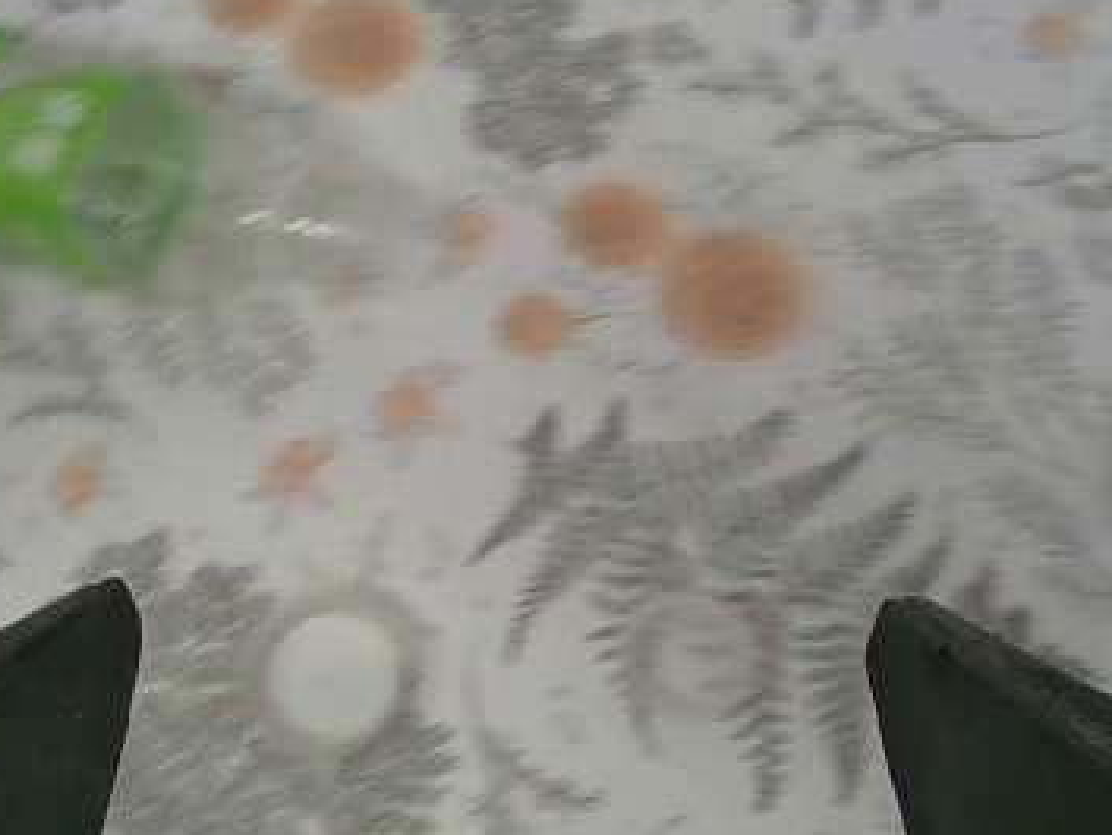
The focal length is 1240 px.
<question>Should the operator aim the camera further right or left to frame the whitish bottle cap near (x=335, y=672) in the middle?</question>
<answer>left</answer>
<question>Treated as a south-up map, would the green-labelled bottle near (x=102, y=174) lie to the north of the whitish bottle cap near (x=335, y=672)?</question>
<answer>no</answer>
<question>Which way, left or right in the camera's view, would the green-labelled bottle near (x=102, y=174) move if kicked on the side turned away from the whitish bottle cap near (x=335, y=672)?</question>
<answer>right</answer>
